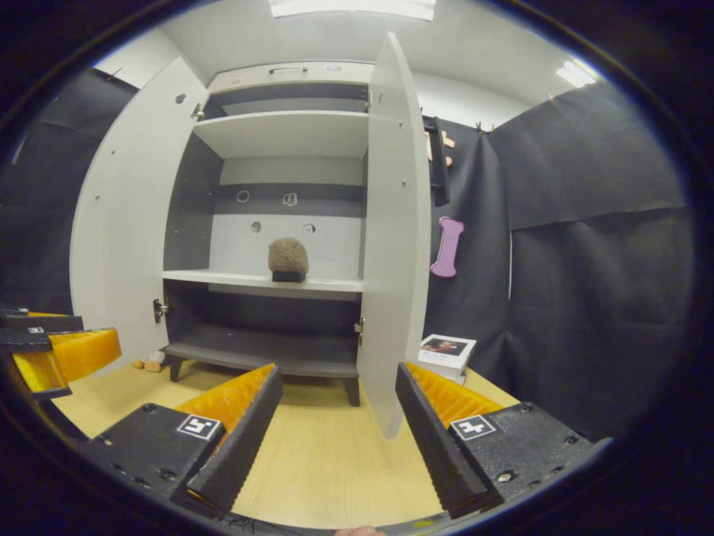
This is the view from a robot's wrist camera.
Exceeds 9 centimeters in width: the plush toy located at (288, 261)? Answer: Nope
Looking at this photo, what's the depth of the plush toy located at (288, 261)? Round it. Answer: Close to 0.41 meters.
